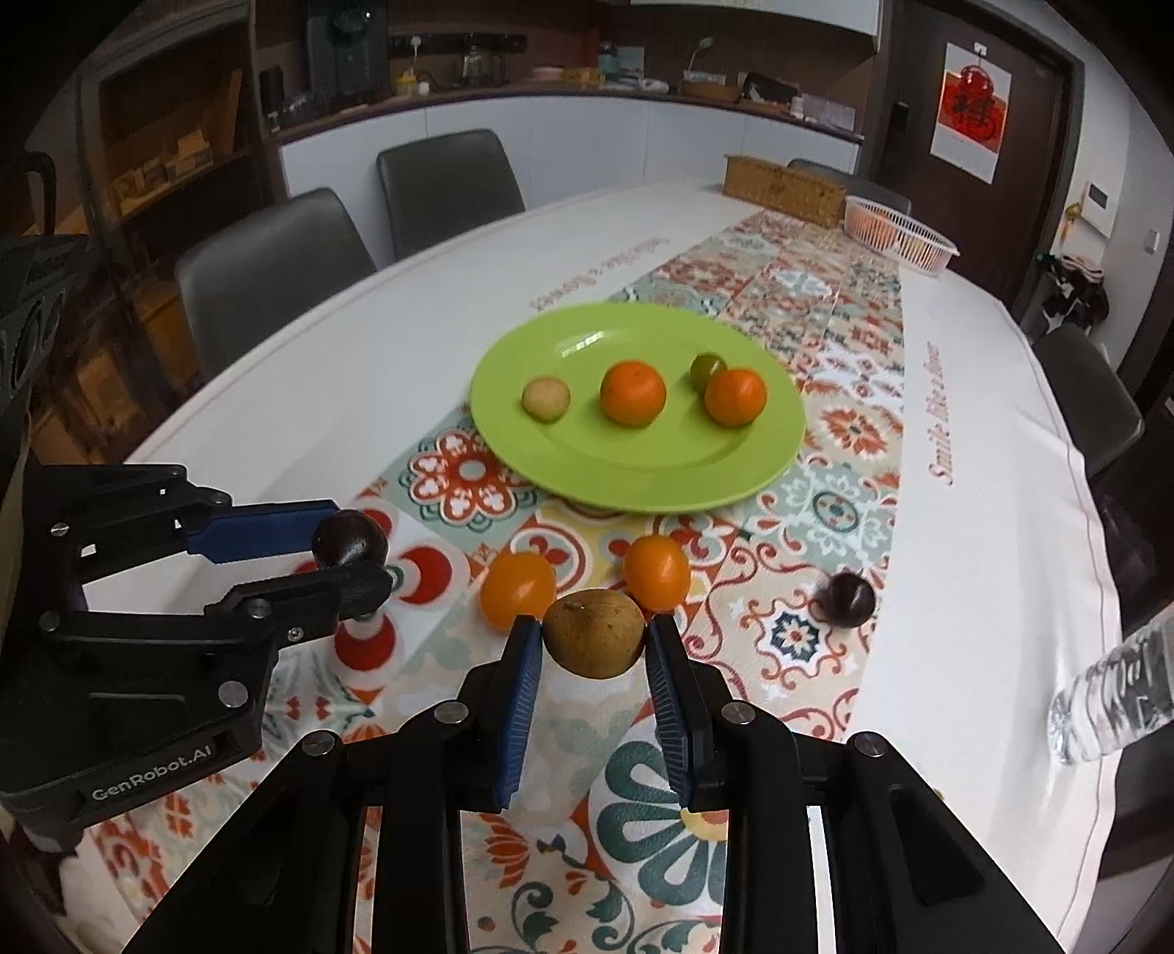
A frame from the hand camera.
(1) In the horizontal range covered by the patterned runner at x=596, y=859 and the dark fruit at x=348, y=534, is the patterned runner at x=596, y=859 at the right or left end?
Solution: right
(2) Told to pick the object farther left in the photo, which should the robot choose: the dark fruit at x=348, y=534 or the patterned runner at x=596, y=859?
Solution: the dark fruit
